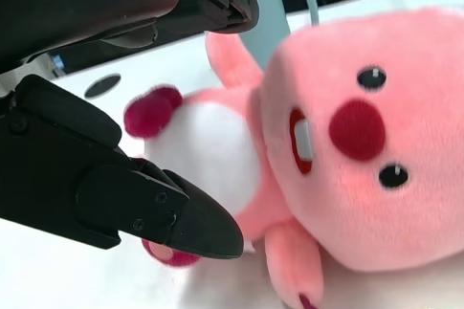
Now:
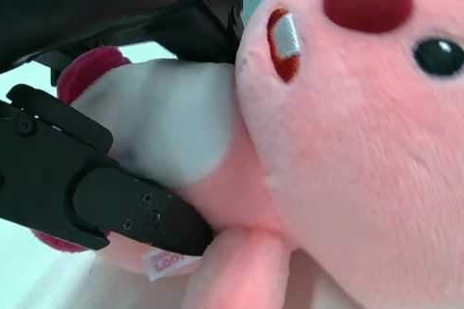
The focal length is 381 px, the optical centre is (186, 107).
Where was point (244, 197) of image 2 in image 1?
[282, 203]
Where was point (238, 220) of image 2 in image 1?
[281, 216]
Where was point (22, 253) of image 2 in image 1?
[127, 256]
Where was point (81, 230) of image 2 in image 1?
on the gripper
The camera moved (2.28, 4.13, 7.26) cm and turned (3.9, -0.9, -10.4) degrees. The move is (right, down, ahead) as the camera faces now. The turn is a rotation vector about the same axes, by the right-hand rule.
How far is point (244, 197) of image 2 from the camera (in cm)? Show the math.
Same point in image 1: (282, 203)
Lens distortion: small
Corrected for the turn = (282, 203) rotated by (-3.9, 0.9, 10.4) degrees = (269, 248)
Parallax in y = 248 - 197 = 51 px
Pixels from centre = 248 - 107 = 141 px
Depth = (focal length × move down - pixels from centre × move ahead) / parallax = (381 × 4.13 - 141 × 7.26) / 51 = (1573.53 - 1023.66) / 51 = 549.87 / 51 = 10.8 cm
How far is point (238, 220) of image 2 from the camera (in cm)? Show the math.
Same point in image 1: (281, 216)
Lens distortion: small
Corrected for the turn = (281, 216) rotated by (-3.9, 0.9, 10.4) degrees = (265, 261)
Parallax in y = 261 - 220 = 41 px
Pixels from centre = 261 - 107 = 154 px
Depth = (focal length × move down - pixels from centre × move ahead) / parallax = (381 × 4.13 - 154 × 7.26) / 41 = (1573.53 - 1118.04) / 41 = 455.49 / 41 = 11.1 cm
